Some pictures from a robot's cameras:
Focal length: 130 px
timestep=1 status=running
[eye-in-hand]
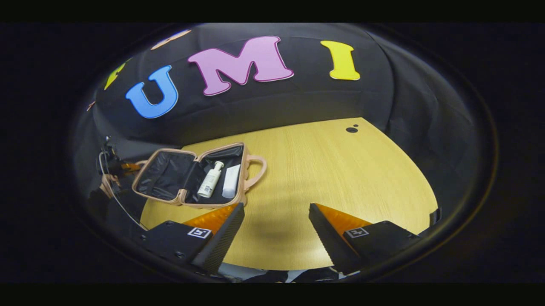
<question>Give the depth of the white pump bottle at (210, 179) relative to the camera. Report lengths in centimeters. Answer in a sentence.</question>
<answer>The camera sees the white pump bottle at (210, 179) at a depth of 42.3 cm.</answer>
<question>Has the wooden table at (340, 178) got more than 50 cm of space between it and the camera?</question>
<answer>no</answer>
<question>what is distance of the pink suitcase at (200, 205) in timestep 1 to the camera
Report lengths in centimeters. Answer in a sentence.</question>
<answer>The depth of the pink suitcase at (200, 205) in timestep 1 is 33.1 cm.</answer>
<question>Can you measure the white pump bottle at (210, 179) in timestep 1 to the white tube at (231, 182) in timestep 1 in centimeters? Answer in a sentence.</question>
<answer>The vector from the white pump bottle at (210, 179) in timestep 1 to the white tube at (231, 182) in timestep 1 has a length of 8.5 cm.</answer>
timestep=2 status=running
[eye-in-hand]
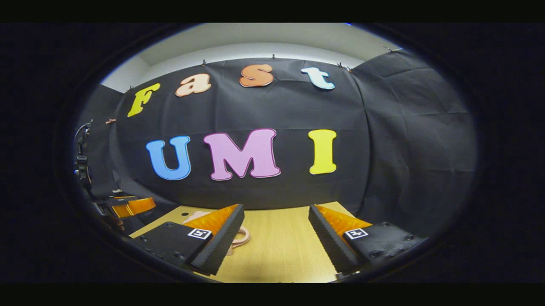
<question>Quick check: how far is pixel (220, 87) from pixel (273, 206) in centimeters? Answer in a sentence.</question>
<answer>Pixel (220, 87) and pixel (273, 206) sit about 79.6 cm from each other.</answer>
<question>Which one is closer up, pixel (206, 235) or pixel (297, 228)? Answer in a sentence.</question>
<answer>In the depth comparison of pixel (206, 235) and pixel (297, 228), the closer one is pixel (206, 235).</answer>
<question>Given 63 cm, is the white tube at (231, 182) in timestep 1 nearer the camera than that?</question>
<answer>yes</answer>
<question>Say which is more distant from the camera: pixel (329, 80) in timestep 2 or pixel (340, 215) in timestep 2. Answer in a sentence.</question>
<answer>Between pixel (329, 80) in timestep 2 and pixel (340, 215) in timestep 2, the one lying at greater depth is pixel (329, 80) in timestep 2.</answer>
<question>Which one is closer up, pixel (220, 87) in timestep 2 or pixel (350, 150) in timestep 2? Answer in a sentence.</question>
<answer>Of pixel (350, 150) in timestep 2 and pixel (220, 87) in timestep 2, the one nearer the lens is pixel (220, 87) in timestep 2.</answer>
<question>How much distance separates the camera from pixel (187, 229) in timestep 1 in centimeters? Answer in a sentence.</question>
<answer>The estimated depth of pixel (187, 229) in timestep 1 from the camera is 6.4 cm.</answer>
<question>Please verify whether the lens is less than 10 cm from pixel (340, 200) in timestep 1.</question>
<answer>no</answer>
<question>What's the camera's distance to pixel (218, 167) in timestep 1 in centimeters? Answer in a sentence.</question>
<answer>The camera is separated from pixel (218, 167) in timestep 1 by 47.9 cm.</answer>
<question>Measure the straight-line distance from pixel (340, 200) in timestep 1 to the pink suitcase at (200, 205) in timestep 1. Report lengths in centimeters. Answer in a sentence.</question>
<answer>Between pixel (340, 200) in timestep 1 and the pink suitcase at (200, 205) in timestep 1, the distance is 40.5 cm.</answer>
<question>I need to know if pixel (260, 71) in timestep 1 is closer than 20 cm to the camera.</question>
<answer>no</answer>
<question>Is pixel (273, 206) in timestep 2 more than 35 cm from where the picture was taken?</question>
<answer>yes</answer>
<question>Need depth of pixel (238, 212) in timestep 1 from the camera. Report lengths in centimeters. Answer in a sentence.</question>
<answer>From the lens, pixel (238, 212) in timestep 1 is about 12.3 cm away.</answer>
